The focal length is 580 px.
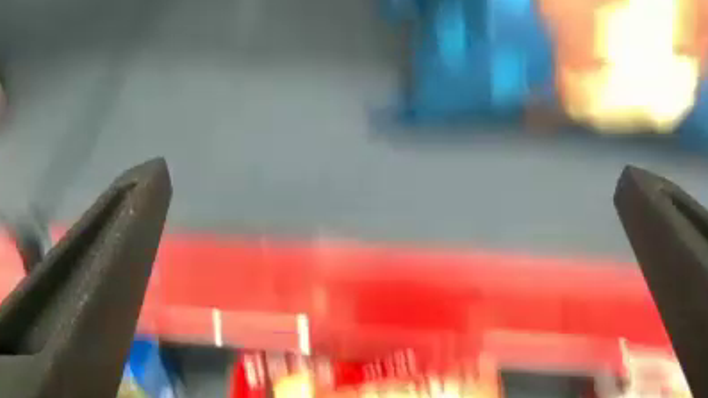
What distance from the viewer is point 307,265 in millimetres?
248

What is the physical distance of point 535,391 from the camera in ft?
1.942

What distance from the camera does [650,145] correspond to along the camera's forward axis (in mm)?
274

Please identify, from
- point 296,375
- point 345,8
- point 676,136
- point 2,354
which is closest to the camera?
point 2,354

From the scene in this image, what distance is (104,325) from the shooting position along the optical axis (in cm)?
9.1

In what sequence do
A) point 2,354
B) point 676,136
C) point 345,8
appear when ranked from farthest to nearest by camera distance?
point 345,8 > point 676,136 > point 2,354

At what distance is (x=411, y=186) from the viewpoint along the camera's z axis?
0.876ft

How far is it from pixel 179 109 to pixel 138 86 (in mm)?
34

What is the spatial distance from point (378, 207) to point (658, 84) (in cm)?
12.4

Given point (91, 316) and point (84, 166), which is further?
point (84, 166)

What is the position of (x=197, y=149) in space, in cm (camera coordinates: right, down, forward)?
(-7.7, -2.5, 28.8)

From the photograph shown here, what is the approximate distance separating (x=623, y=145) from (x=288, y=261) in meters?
0.166

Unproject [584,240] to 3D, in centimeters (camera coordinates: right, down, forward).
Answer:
(9.6, 1.7, 24.4)

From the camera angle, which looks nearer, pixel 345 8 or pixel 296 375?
pixel 345 8

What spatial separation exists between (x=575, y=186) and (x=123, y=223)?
0.212m

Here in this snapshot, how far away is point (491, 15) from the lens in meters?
0.231

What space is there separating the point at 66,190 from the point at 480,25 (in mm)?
201

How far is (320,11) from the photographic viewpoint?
0.358 meters

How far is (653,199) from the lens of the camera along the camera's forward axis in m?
0.108

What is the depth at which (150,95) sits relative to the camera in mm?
315

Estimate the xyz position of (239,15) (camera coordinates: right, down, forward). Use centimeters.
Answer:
(-7.0, -11.3, 35.9)

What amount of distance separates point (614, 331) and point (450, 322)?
0.068 m

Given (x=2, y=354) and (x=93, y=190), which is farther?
(x=93, y=190)
